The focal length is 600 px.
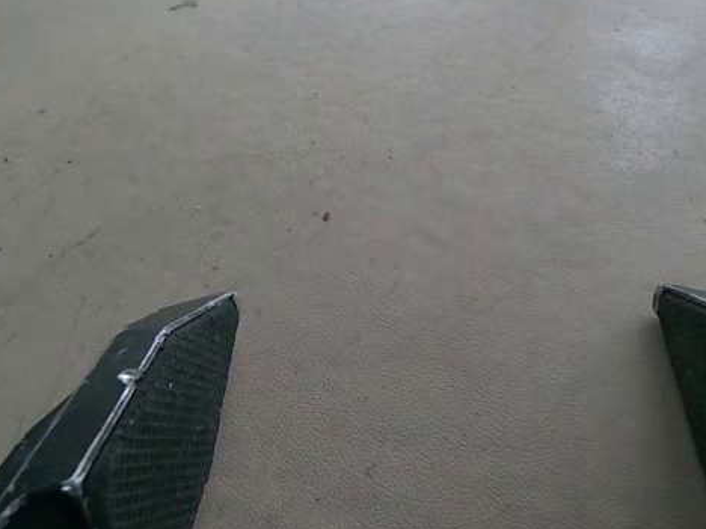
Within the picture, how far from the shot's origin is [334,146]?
0.452 ft

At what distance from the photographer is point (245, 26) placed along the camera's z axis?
17.4 cm

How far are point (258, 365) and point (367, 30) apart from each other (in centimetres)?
10.6

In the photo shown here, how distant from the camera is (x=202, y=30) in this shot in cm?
17.4

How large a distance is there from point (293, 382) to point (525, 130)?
0.255 ft

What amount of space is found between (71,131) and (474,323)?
11.1cm

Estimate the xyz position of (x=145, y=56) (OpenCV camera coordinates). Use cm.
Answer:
(-5.8, -5.9, 16.8)

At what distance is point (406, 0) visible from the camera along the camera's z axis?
0.17 metres

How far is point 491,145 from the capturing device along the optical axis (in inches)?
5.21

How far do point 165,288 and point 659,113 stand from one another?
116 mm

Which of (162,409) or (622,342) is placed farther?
(622,342)

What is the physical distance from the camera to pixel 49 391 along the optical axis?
100 mm

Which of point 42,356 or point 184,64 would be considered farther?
point 184,64

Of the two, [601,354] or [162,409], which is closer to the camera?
[162,409]

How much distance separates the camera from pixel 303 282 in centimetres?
11.5

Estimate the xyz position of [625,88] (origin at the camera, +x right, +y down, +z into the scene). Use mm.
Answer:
(67, -43, 140)

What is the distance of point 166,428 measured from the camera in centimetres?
7.5

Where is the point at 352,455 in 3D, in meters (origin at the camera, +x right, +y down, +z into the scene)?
(0.000, 0.030, 0.093)

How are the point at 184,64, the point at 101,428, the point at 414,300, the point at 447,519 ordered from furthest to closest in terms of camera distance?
the point at 184,64, the point at 414,300, the point at 447,519, the point at 101,428

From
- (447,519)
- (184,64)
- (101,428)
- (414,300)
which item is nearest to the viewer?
(101,428)

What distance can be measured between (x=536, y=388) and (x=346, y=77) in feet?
0.31

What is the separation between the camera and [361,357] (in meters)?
0.10
